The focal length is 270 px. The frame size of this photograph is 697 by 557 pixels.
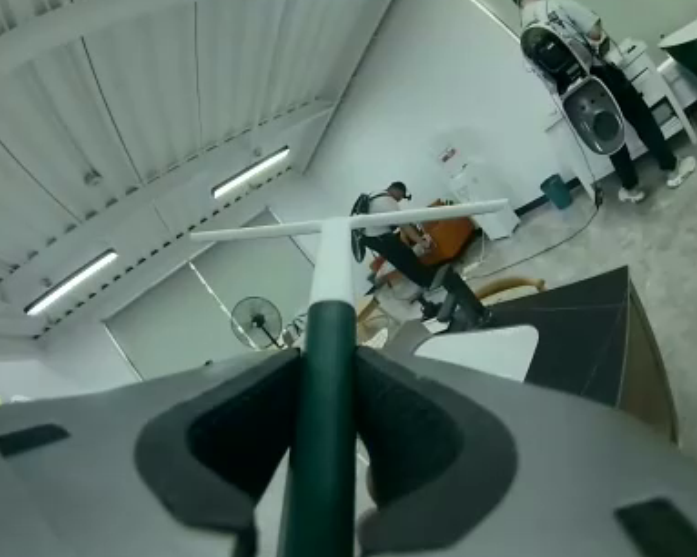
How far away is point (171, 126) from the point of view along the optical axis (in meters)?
1.82

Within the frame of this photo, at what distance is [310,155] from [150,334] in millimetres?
3960

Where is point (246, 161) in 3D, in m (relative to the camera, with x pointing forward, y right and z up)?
(3.357, -1.408, 1.581)

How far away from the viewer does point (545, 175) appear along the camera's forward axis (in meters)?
2.31

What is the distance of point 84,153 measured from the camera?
4.436 ft

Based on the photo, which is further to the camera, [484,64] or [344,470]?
[484,64]

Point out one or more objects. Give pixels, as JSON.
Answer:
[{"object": "squeegee", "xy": [332, 284]}]

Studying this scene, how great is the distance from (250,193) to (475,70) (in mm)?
3926

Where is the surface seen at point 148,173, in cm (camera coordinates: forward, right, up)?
(211.2, -193.8, 93.3)

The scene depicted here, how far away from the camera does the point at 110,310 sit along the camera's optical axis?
338.4 cm

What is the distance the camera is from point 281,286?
15.280ft

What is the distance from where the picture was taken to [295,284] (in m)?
4.75

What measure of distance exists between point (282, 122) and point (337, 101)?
2.872 ft

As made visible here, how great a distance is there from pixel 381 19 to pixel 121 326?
5.44m

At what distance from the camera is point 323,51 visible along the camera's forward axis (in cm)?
229.0

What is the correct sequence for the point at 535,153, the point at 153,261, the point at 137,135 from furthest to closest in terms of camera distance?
the point at 153,261 > the point at 535,153 > the point at 137,135

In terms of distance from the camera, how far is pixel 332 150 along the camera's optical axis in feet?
13.28
